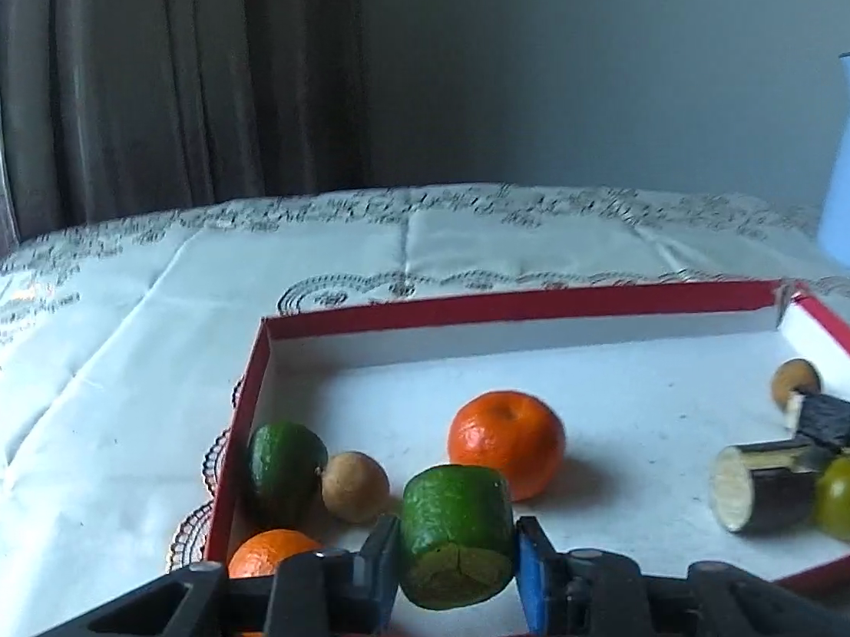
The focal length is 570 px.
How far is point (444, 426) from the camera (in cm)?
25.4
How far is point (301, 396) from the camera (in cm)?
27.1
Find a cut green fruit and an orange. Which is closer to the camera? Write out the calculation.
Cut green fruit: pixel (458, 523), depth ~ 12.8 cm
Orange: pixel (513, 433), depth ~ 20.3 cm
Compare the depths: 12.8 < 20.3
Closer: cut green fruit
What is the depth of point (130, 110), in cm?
62.9
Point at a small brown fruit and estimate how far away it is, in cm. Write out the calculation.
Location: (355, 482)
Edges: (323, 472), (386, 503)
Apparent span = sqrt((386 - 323)**2 + (503 - 472)**2) = 70 px
Actual span ~ 2.5 cm
Distance from the camera = focal length * actual span / apparent span = 570 * 2.5 / 70 = 20.4 cm
